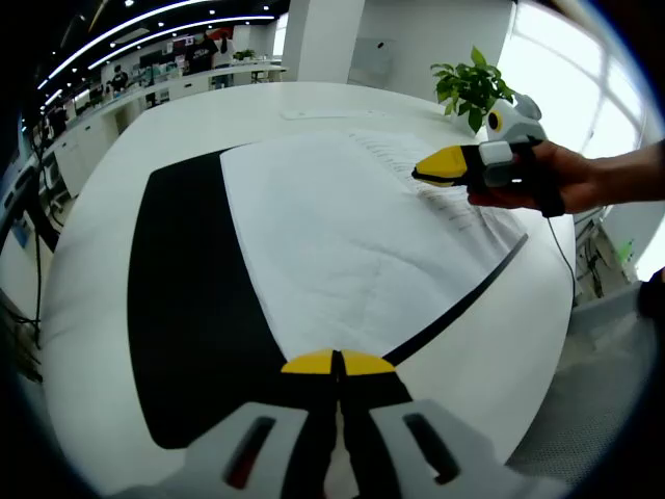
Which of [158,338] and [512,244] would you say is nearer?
[158,338]

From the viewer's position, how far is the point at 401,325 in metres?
0.14

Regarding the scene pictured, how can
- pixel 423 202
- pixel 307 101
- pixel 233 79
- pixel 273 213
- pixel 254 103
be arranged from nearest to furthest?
1. pixel 273 213
2. pixel 423 202
3. pixel 254 103
4. pixel 307 101
5. pixel 233 79

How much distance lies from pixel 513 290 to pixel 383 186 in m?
0.19

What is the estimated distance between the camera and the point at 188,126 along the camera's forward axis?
0.33 metres

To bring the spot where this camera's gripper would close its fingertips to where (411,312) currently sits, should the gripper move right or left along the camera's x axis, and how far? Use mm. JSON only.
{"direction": "right", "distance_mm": 51}

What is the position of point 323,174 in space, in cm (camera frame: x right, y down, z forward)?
(-1.3, -8.5, 23.7)

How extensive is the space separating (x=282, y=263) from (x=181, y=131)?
402 mm

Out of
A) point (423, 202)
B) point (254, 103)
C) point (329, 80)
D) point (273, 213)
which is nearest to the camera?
point (273, 213)

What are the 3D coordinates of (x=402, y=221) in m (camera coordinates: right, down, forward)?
(0.064, -0.026, 0.200)

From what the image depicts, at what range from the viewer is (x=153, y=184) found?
0.20 m

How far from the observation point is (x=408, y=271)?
0.17 metres

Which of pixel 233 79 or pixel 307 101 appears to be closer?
pixel 307 101

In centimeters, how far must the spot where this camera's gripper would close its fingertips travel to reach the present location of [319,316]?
2.8

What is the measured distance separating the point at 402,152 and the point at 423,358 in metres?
0.30

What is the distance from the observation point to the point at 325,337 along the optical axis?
0.415 feet

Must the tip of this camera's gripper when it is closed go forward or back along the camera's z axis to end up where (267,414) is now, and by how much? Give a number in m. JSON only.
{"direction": "back", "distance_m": 0.065}

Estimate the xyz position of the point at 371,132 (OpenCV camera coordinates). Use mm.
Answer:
(64, -206, 344)

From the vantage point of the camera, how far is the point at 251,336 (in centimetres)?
12.2

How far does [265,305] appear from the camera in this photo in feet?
0.44

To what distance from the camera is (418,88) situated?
2.09 m

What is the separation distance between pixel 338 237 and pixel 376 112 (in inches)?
19.84

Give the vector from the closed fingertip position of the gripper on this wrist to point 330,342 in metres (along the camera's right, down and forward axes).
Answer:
(-0.006, -0.002, 0.009)

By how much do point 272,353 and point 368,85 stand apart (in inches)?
142.84

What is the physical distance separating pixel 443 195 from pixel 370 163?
0.10 meters

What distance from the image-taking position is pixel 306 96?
54.8 cm

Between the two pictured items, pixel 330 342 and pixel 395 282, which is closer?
pixel 330 342
